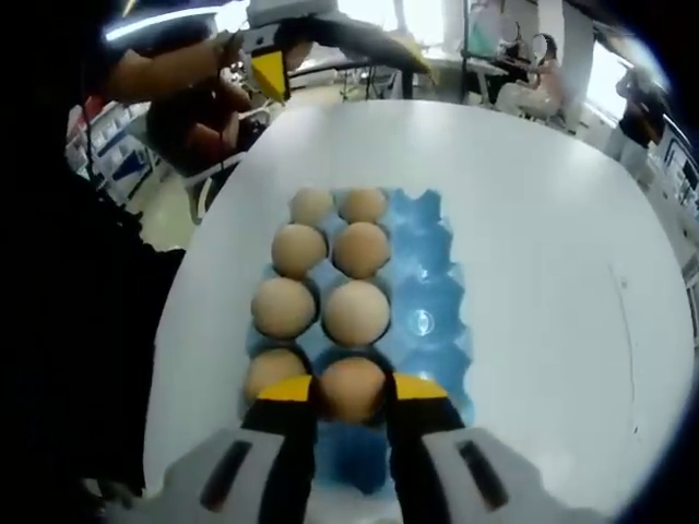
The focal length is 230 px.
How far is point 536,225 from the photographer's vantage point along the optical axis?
0.196 m

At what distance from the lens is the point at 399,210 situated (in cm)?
18.9

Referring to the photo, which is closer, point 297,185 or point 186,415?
point 186,415

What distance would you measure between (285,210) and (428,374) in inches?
8.59

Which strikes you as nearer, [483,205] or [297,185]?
[483,205]

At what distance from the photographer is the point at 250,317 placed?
0.182 m

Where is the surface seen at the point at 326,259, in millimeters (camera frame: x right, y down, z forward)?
(-18, -7, 158)

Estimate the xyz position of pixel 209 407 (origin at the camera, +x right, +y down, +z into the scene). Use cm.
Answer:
(-12.1, 11.7, 13.9)

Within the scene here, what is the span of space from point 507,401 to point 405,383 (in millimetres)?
99

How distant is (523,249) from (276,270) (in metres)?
0.227

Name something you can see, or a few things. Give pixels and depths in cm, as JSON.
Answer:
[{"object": "brown egg", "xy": [352, 383], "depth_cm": 10.0}, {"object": "blue egg tray", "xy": [428, 316], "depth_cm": 14.0}]

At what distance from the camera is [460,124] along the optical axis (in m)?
0.335

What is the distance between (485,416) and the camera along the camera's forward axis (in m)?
0.115

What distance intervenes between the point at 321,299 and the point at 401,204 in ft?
0.365

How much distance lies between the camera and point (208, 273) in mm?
215

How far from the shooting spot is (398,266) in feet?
0.488

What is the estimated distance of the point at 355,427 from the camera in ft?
0.347

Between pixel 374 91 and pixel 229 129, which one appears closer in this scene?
pixel 229 129
